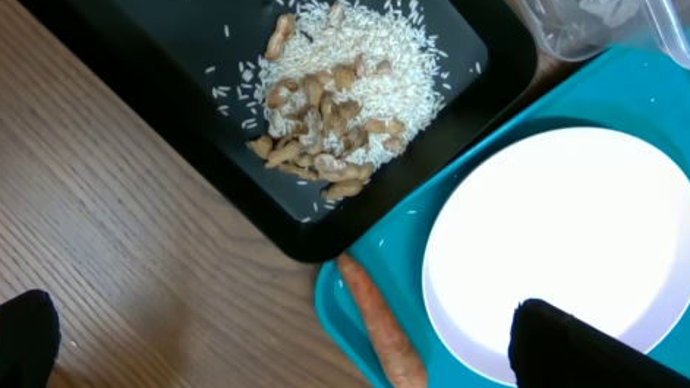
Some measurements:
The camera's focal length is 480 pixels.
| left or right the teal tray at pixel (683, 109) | Right. |
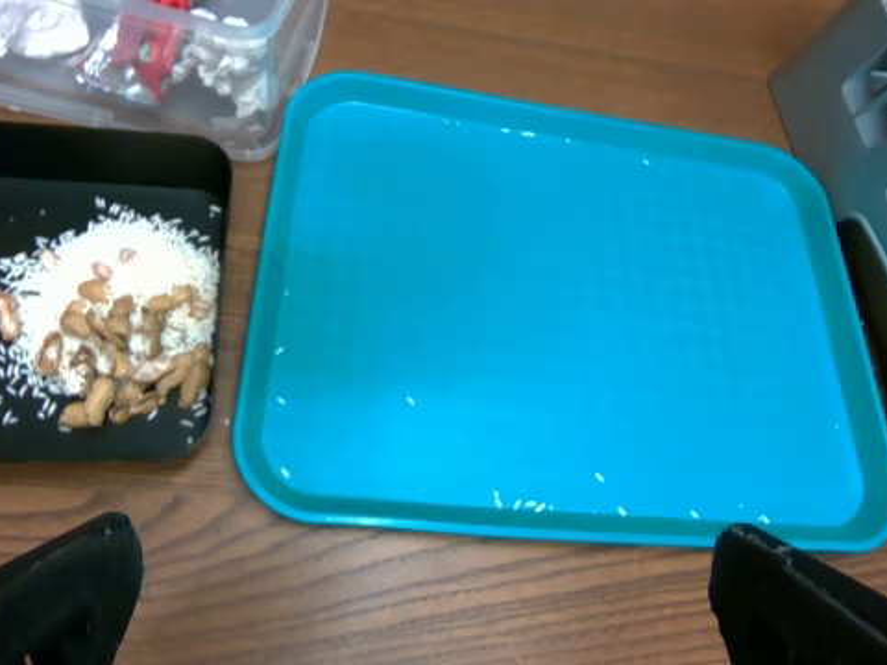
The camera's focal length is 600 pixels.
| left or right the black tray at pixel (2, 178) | Left. |
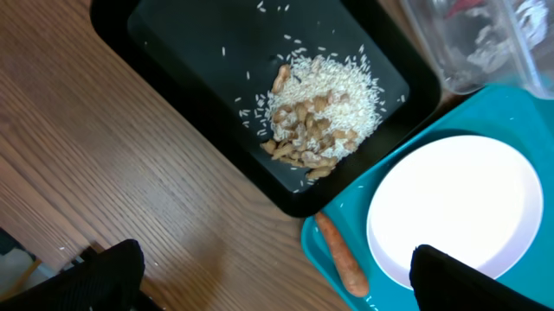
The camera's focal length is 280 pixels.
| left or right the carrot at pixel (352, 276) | Right. |
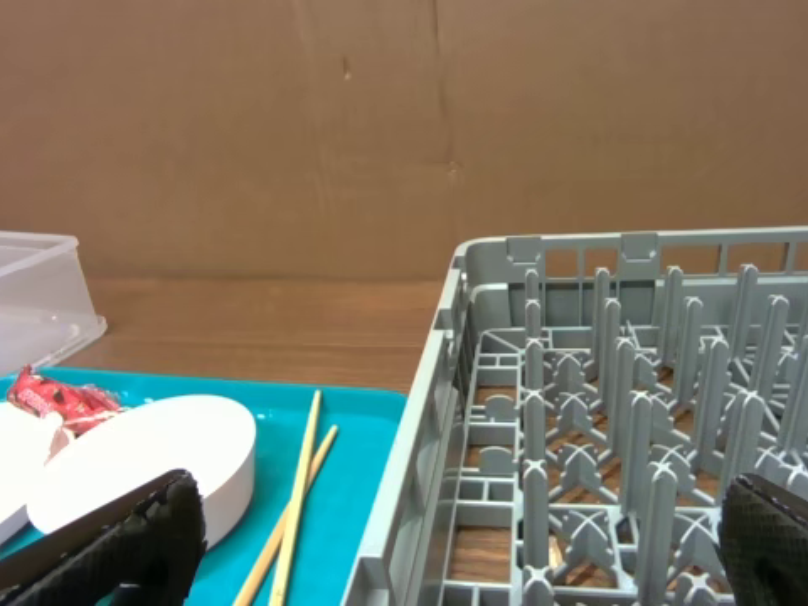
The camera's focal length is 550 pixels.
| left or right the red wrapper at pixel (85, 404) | Left. |
